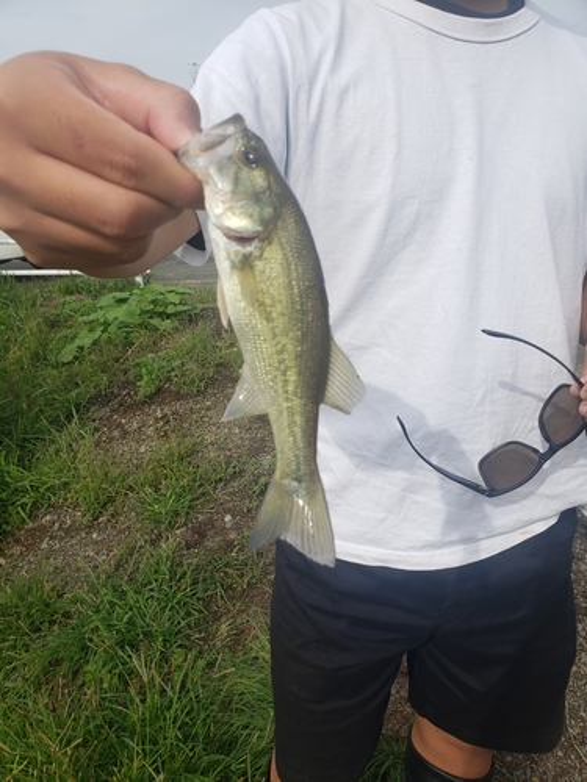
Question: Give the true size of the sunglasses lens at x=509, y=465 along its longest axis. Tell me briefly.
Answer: 5.7 cm, roughly.

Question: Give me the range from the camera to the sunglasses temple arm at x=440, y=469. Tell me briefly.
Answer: Around 72.7 cm.

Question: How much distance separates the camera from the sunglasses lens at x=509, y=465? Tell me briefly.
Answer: It's about 73.1 cm away.

